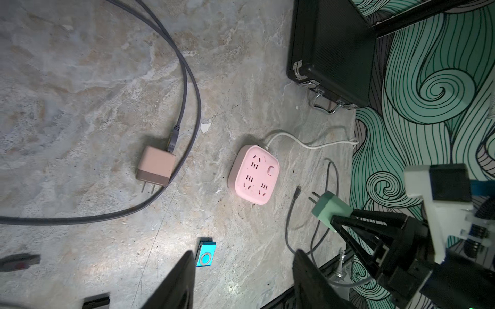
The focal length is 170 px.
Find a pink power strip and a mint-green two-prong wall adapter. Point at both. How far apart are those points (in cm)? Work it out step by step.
Pink power strip: at (253, 176), depth ≈ 32.9 cm
Mint-green two-prong wall adapter: at (330, 206), depth ≈ 26.5 cm
Gap across the image ≈ 12.1 cm
Depth gap = 32.9 - 26.5 = 6.4 cm
Straight-line distance = √(gap across the image² + depth gap²) = √(12.1² + 6.4²) = 13.7 cm
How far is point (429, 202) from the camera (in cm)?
18.0
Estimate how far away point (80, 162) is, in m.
0.215
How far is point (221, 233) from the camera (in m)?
0.336
